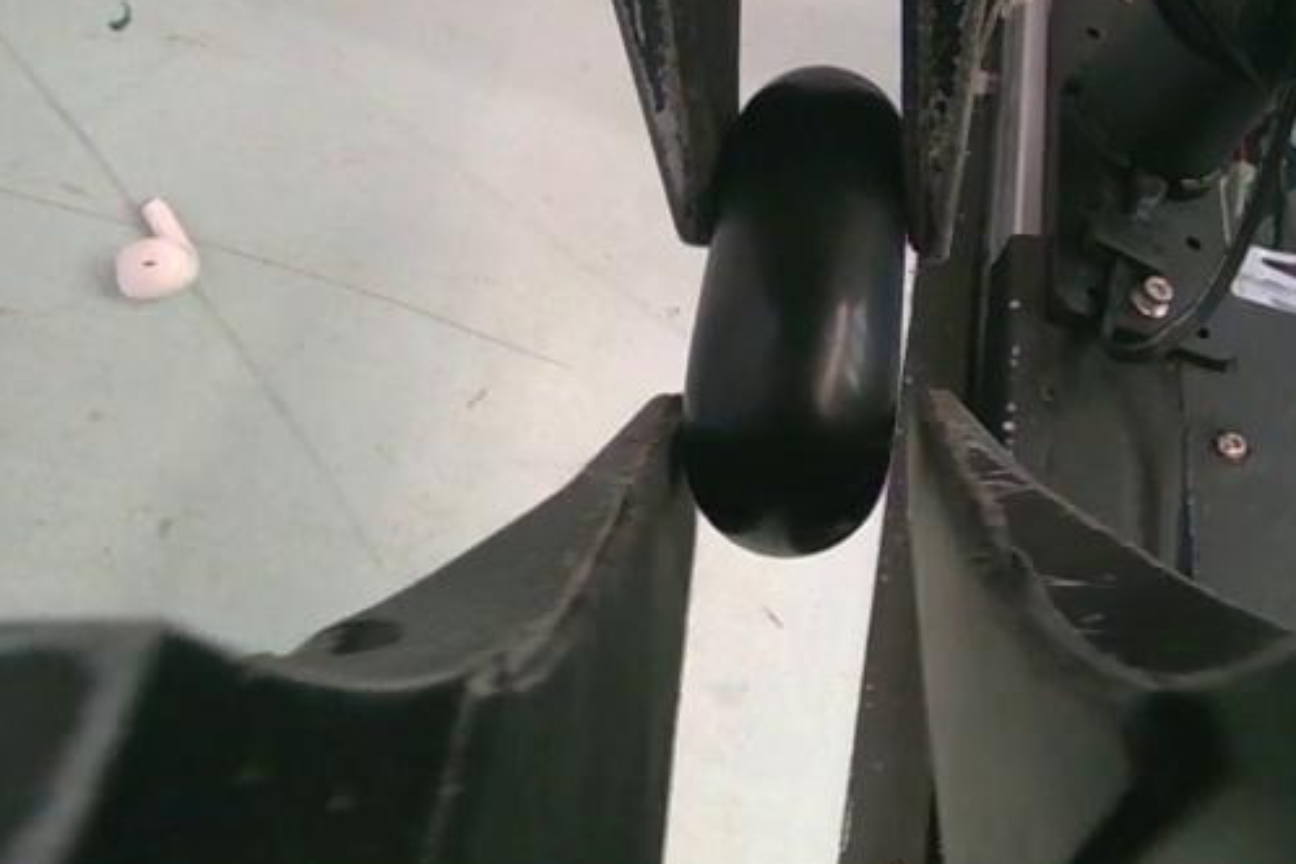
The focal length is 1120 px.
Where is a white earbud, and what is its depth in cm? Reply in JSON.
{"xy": [154, 261], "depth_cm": 27.9}
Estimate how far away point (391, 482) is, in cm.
27.2
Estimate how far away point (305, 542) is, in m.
0.257
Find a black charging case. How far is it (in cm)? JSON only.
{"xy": [800, 313], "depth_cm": 12.6}
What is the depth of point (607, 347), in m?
0.314
